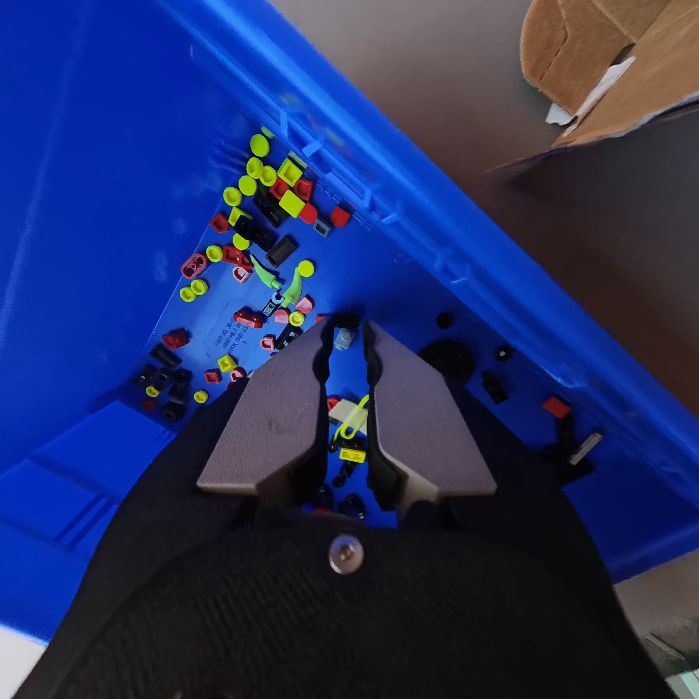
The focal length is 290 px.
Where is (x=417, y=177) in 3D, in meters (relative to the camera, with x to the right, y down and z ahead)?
(0.010, -0.026, 0.044)

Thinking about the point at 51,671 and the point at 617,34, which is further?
the point at 617,34

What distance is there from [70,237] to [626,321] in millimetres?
235

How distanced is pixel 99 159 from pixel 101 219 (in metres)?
0.02

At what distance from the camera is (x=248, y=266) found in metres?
0.15

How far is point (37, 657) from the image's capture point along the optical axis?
1.415 ft

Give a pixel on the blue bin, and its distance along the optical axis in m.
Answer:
[113,189], 0.089 m

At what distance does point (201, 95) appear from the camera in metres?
0.09

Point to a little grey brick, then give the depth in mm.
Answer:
(344, 338), 158 mm

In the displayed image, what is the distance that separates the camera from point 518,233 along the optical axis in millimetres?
138

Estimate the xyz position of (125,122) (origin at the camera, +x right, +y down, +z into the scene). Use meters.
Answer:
(-0.060, -0.060, 0.078)

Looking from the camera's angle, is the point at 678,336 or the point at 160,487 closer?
the point at 160,487

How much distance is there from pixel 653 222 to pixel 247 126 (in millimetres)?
181

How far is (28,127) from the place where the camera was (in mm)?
62

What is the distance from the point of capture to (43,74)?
5.8 cm

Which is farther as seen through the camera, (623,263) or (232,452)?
(623,263)

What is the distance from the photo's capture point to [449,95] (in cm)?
11.9

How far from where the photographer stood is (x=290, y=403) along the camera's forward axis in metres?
0.09

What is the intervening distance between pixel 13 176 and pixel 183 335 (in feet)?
0.35
